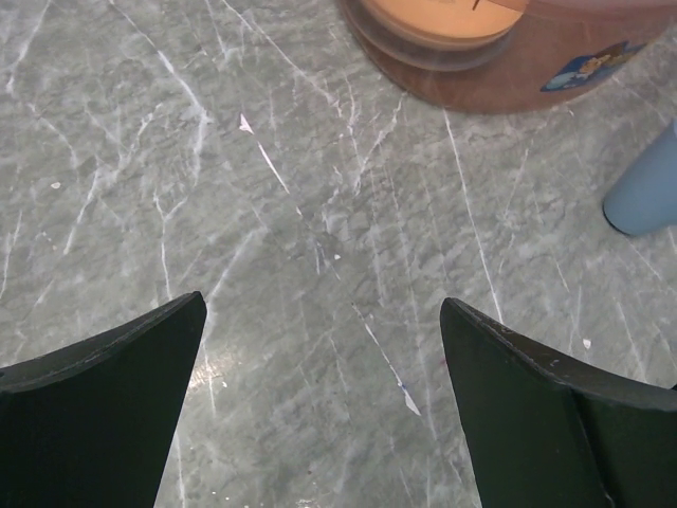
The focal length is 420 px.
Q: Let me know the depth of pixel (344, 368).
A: About 34.4 centimeters
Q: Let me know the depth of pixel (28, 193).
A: About 35.8 centimeters
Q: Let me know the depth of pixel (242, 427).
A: About 32.0 centimeters
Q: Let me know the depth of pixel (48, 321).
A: About 32.6 centimeters
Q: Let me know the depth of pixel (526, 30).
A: About 32.9 centimeters
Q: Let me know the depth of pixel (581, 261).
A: About 40.8 centimeters
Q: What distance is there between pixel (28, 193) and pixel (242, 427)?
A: About 27.4 centimeters
